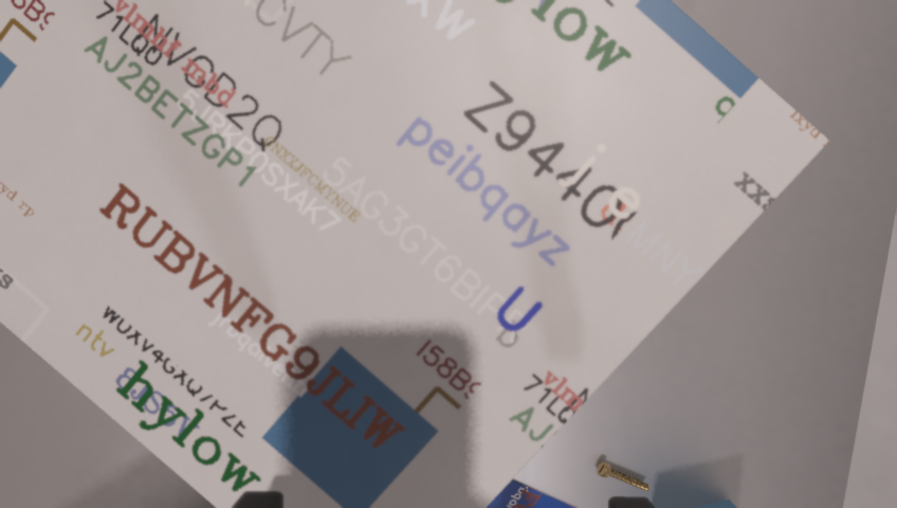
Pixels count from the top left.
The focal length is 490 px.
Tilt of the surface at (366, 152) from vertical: 73°
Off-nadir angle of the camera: 18°
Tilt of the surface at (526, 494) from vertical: 90°
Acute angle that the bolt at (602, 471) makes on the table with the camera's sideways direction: 30°
